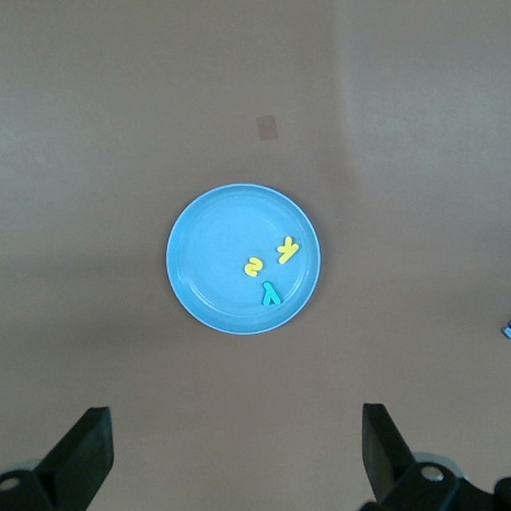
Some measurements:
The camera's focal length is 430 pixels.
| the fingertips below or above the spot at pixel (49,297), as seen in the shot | below |
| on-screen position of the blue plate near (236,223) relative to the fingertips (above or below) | above |
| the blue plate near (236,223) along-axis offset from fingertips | 40.2cm |
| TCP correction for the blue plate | left 2.9cm, up 6.6cm |
